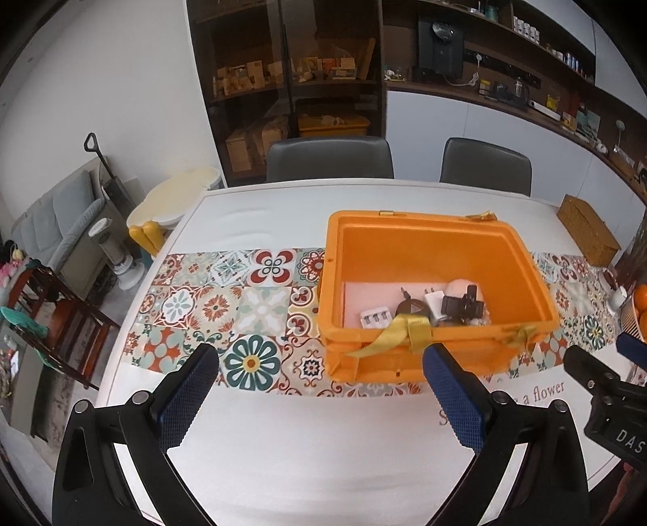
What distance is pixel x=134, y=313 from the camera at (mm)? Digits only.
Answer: 423
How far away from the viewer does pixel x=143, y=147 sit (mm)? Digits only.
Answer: 1289
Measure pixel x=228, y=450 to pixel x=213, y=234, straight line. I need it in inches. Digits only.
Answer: 18.9
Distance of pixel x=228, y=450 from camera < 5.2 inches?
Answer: No.
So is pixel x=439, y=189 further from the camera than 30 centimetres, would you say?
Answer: Yes.
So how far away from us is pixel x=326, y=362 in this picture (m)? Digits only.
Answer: 0.331
